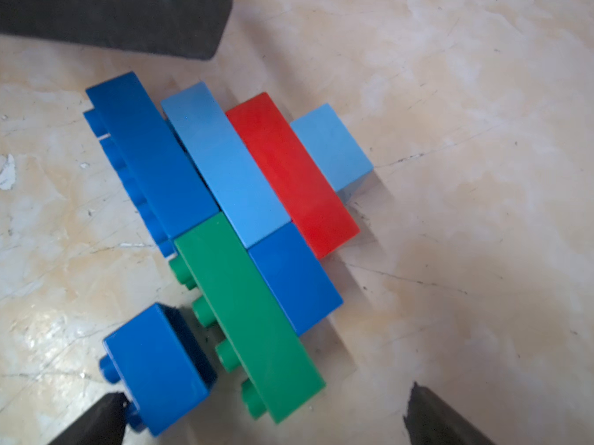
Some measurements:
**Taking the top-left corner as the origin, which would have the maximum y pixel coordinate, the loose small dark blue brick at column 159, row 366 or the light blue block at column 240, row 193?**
the loose small dark blue brick

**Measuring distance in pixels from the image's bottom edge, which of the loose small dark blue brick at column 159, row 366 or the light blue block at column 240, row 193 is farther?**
the light blue block

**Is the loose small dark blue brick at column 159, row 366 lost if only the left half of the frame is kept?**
no

